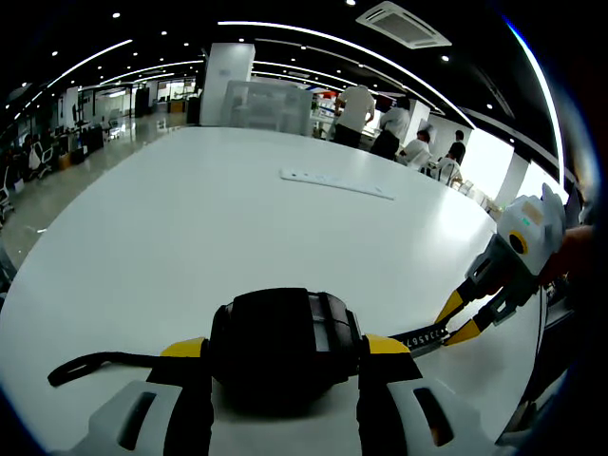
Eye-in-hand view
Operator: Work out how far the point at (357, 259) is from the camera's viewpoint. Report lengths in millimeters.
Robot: 242 mm
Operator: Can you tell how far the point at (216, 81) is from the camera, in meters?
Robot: 3.488 m
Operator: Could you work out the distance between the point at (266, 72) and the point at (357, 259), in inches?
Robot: 273.7 in
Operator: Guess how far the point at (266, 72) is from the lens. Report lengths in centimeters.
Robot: 467.0 cm
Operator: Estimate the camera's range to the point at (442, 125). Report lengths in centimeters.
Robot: 397.1 cm
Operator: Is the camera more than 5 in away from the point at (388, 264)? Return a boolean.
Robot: true
